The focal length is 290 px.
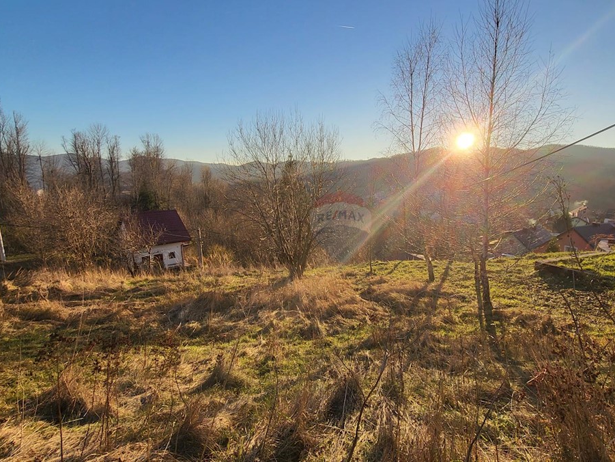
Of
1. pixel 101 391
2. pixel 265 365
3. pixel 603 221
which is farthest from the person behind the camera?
pixel 603 221

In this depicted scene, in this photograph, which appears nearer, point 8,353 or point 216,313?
point 8,353

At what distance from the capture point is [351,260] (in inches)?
798

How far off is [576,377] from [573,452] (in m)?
0.73

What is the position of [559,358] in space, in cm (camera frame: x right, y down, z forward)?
(245, 123, 258)

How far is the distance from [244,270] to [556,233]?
37364mm

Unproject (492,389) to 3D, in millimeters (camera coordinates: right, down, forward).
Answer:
(1884, 1604, 2771)

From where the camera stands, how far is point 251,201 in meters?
13.0

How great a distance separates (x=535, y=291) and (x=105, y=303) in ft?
35.4

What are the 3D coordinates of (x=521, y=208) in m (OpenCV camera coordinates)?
(4.65, -0.48, 5.86)

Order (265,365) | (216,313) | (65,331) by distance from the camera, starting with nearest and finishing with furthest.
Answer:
(265,365)
(65,331)
(216,313)

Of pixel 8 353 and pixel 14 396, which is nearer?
pixel 14 396

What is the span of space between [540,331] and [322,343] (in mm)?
3583

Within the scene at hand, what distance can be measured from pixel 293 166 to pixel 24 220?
17856 mm

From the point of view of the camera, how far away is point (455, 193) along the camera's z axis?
6792 mm

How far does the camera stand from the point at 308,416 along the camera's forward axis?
2.45m

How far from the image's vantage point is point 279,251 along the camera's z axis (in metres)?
12.8

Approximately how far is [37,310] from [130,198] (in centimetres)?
3186

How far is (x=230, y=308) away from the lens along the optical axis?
21.9 feet

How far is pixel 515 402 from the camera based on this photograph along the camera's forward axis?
245 cm

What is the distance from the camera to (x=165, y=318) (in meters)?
6.11

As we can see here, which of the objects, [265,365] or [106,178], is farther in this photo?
[106,178]

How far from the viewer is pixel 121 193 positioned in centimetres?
3937
